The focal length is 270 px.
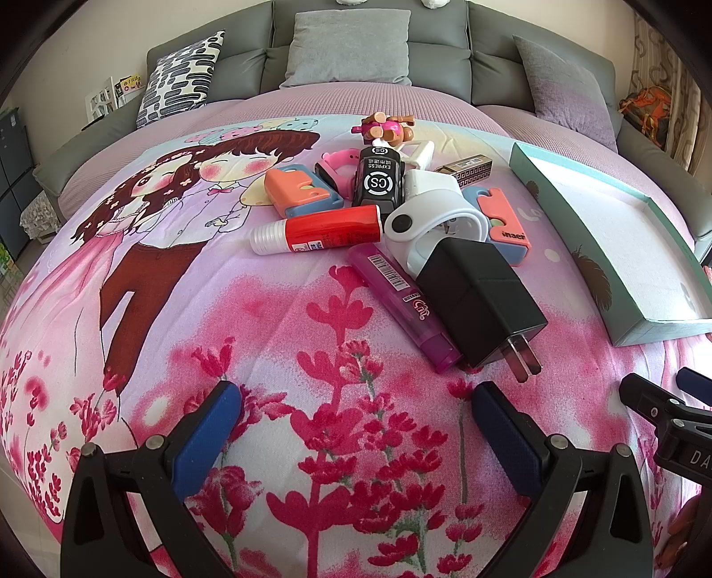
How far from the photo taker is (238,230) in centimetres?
17.1

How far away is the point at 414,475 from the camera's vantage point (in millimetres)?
84

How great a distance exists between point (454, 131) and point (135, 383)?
42.5 centimetres

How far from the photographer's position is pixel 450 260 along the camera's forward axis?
108 mm

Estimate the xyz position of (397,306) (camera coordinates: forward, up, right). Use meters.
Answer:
(0.125, 0.000, 0.020)

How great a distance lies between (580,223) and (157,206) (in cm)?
36.4

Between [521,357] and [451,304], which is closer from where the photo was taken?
[521,357]

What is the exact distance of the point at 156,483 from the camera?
0.04 m

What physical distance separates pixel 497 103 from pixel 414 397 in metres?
1.08

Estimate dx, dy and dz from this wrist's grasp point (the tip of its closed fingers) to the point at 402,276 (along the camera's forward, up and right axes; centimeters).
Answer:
(0.3, 5.0, 2.4)

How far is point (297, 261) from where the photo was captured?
0.492 ft

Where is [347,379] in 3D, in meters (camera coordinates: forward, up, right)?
(0.109, -0.030, -0.003)

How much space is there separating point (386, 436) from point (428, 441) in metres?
0.02

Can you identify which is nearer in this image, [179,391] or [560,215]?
[179,391]

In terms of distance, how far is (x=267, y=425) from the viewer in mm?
96

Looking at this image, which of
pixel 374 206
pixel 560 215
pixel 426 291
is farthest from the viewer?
pixel 560 215

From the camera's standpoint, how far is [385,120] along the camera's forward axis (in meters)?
0.19

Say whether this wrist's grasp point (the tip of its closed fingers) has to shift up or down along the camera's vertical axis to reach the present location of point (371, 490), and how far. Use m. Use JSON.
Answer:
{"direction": "down", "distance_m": 0.031}

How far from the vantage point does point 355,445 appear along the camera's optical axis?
3.62 inches

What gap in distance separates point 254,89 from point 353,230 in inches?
43.25

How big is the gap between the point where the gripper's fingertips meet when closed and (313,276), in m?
0.06

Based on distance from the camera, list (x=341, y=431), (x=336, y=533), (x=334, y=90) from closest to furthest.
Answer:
(x=336, y=533), (x=341, y=431), (x=334, y=90)

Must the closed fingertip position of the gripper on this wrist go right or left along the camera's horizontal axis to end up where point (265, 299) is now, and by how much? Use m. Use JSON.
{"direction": "left", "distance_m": 0.045}

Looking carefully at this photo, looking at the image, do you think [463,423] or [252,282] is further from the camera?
[252,282]

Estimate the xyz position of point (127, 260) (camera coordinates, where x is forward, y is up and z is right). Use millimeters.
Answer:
(156, 36, -177)

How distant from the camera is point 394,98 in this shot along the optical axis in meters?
0.47

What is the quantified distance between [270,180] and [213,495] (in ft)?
0.66
